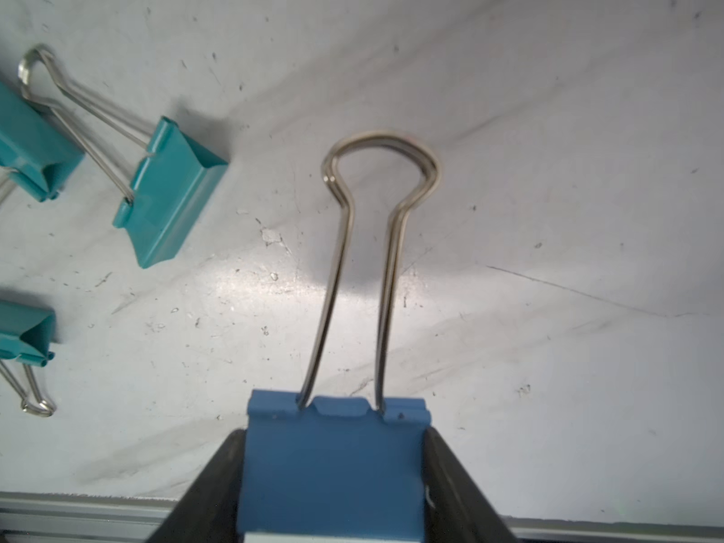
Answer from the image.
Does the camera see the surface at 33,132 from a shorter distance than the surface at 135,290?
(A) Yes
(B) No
(A)
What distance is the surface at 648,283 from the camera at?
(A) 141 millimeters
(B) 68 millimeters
(A)
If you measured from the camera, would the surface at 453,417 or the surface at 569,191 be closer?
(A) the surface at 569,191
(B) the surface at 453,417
(A)
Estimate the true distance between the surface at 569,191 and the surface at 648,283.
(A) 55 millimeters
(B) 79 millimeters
(A)
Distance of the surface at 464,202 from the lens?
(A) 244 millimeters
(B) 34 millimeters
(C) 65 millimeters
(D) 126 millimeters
(D)
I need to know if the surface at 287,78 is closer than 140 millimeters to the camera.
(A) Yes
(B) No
(A)
